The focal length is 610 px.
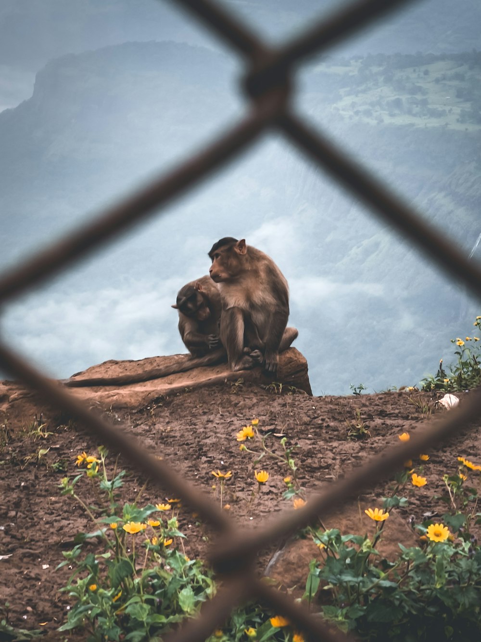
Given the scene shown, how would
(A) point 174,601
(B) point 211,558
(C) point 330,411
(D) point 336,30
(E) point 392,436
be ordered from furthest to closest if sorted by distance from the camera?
(C) point 330,411
(E) point 392,436
(A) point 174,601
(B) point 211,558
(D) point 336,30

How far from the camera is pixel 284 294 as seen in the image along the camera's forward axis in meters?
5.92

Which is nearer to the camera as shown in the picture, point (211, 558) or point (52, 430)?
point (211, 558)

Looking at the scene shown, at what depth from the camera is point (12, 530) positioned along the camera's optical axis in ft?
10.3

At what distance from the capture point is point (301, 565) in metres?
2.18

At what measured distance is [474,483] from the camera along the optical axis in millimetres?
2957

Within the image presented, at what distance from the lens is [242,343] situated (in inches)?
232

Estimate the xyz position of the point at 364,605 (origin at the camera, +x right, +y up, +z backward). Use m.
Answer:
(0.39, -0.89, -1.92)

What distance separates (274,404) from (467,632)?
3325 millimetres

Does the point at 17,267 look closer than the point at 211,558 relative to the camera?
Yes

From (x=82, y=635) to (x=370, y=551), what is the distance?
104 cm

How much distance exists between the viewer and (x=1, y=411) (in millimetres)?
5758

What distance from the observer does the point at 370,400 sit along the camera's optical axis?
5.03 metres

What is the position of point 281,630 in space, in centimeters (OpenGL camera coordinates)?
(13, -97, -194)

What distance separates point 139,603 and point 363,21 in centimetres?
185

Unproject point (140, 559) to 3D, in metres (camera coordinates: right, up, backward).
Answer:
(-0.43, -1.02, -2.64)

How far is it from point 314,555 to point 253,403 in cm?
302

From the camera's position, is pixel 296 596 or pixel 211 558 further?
pixel 296 596

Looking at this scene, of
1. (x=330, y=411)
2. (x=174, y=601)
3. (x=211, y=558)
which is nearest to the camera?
(x=211, y=558)

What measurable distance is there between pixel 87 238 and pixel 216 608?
42 centimetres

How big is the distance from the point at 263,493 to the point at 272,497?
0.25 feet

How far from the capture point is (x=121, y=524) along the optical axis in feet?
7.13

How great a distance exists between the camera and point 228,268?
582 cm
